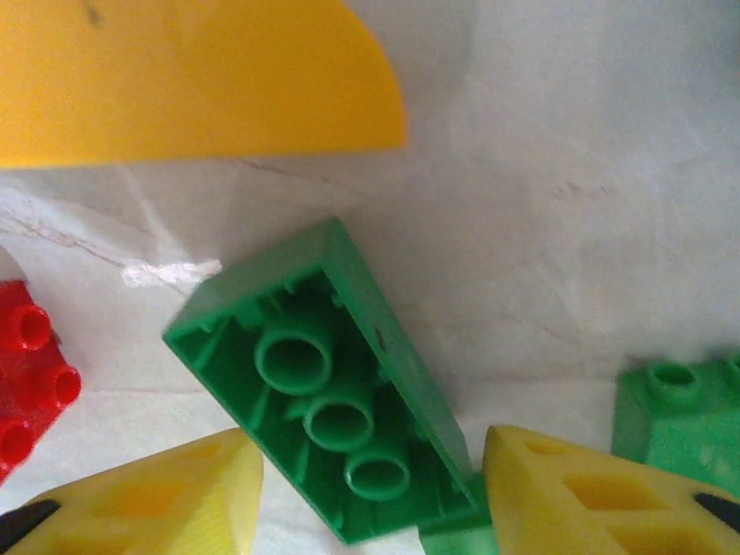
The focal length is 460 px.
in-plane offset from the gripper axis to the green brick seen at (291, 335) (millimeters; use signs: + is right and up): [-13, +31]
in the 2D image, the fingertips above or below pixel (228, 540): above
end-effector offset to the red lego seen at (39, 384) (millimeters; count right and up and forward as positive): [-71, +10, +8]
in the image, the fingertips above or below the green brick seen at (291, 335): below
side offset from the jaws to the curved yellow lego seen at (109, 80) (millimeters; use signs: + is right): -30
